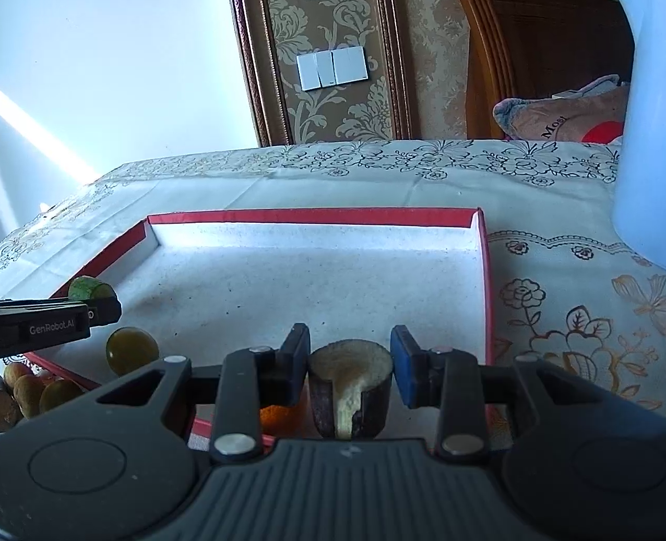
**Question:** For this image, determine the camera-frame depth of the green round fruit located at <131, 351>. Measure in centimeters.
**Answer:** approximately 21.0 centimeters

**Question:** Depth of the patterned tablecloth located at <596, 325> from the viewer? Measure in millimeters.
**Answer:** approximately 196 millimeters

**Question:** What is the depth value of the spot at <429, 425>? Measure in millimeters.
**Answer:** approximately 157 millimeters

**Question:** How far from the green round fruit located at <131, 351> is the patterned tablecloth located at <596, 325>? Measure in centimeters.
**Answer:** approximately 28.1 centimeters

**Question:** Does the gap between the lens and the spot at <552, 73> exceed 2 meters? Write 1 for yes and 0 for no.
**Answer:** 0

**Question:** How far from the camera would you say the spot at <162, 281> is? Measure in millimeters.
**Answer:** approximately 322 millimeters

